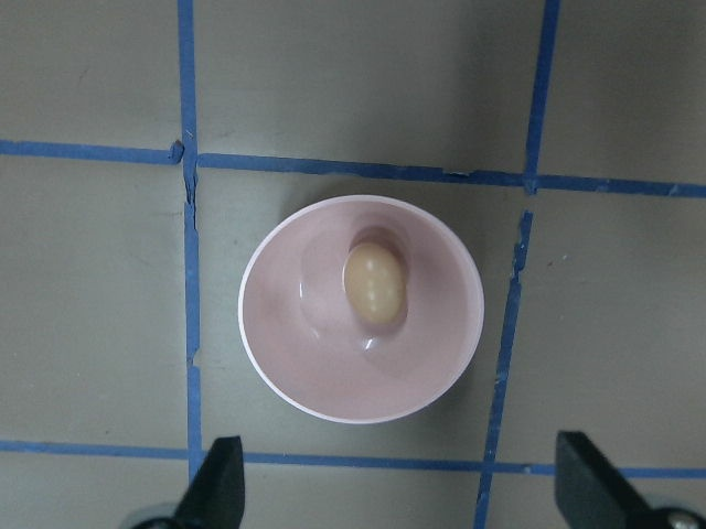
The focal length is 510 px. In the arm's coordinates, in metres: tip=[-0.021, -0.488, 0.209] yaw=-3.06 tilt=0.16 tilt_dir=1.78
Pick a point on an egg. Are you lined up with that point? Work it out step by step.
Egg: pixel (373, 274)
Where the gripper would land: (369, 280)
Offset right in the image: about 0.003 m
Offset up in the image: about 0.004 m
Image right, in the arm's axes = (cos(yaw), sin(yaw)) = (cos(-3.06), sin(-3.06)) = (-0.997, -0.082)
Image up, in the arm's axes = (-sin(yaw), cos(yaw)) = (0.082, -0.997)
Move = offset right * image right + offset up * image up = 0.003 * (-0.997, -0.082) + 0.004 * (0.082, -0.997) = (-0.003, -0.004) m
Goal = tip + move = (-0.021, -0.488) + (-0.003, -0.004) = (-0.024, -0.492) m
Length of the move = sqrt((-0.003)^2 + (-0.004)^2) = 0.005 m
Lined up (within 0.02 m)? 0.005 < 0.02, so yes
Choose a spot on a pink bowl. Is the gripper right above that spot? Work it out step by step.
Pink bowl: pixel (344, 369)
Where the gripper would land: (369, 280)
Offset right in the image: about -0.017 m
Offset up in the image: about -0.070 m
Image right, in the arm's axes = (cos(yaw), sin(yaw)) = (cos(-3.06), sin(-3.06)) = (-0.997, -0.082)
Image up, in the arm's axes = (-sin(yaw), cos(yaw)) = (0.082, -0.997)
Move = offset right * image right + offset up * image up = -0.017 * (-0.997, -0.082) + (-0.070) * (0.082, -0.997) = (0.011, 0.071) m
Goal = tip + move = (-0.021, -0.488) + (0.011, 0.071) = (-0.010, -0.417) m
Length of the move = sqrt(0.011^2 + 0.071^2) = 0.072 m
Lined up (within 0.02 m)? 0.072 >= 0.02, so no
